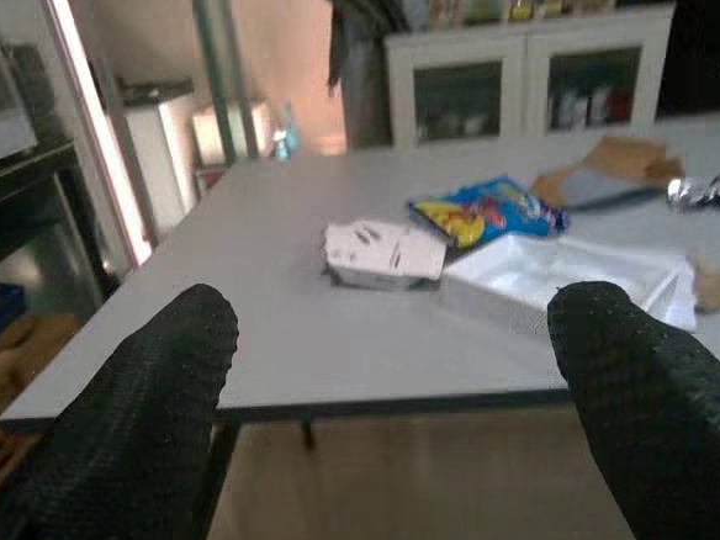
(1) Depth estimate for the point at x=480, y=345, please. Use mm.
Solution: 366
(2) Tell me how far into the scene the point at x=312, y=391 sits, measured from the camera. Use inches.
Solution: 13.3
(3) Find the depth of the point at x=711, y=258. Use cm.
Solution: 44.6
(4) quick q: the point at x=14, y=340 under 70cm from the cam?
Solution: no
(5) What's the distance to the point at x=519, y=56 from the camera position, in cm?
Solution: 126.6
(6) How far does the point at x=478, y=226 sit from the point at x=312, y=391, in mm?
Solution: 245
